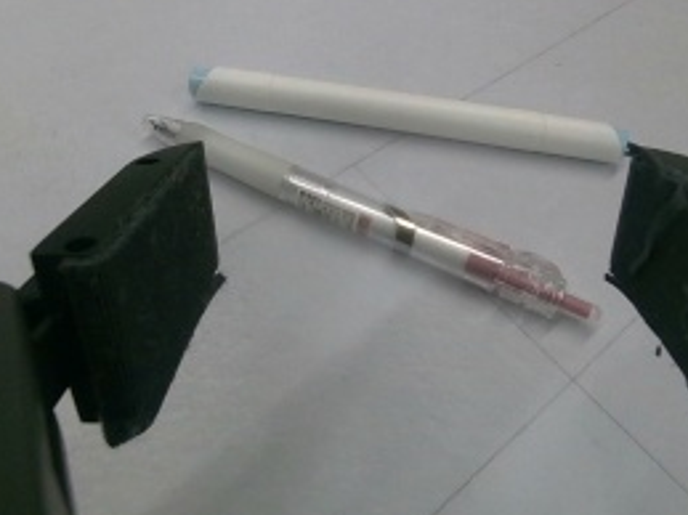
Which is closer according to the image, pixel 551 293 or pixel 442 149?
pixel 551 293

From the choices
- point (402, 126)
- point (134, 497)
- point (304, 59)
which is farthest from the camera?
point (304, 59)

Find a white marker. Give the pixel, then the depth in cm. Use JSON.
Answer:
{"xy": [405, 115], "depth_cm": 18.8}

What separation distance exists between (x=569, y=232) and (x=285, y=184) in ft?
0.288

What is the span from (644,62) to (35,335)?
22.4 centimetres

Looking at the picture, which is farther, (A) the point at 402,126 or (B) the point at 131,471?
(A) the point at 402,126

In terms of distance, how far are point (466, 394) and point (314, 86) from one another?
0.361ft

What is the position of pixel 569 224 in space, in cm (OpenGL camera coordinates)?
(7.0, 1.0, -17.4)

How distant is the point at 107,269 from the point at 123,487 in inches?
3.26

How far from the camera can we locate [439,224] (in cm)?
16.7

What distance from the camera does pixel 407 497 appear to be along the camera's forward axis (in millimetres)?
135

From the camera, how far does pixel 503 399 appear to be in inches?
5.78

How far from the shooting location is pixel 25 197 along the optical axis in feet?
0.586

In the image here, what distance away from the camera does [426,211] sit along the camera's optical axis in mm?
177

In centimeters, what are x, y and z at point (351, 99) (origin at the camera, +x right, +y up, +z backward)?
(0.3, 5.2, -18.9)

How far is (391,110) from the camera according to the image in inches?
7.42

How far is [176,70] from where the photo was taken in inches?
8.21

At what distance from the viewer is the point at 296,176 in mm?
173
